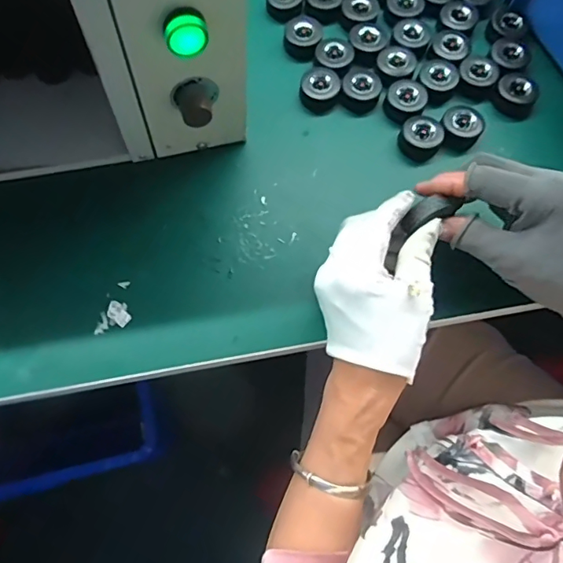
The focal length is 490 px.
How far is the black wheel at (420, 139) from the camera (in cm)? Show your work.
Opposite edges: (420, 115), (420, 163)
Actual size ≈ 4.5 cm
Size in the image = 163 - 115 = 48 px
Depth = focal length · actual size / size in the image = 490 · 4.5 / 48 = 45.9 cm
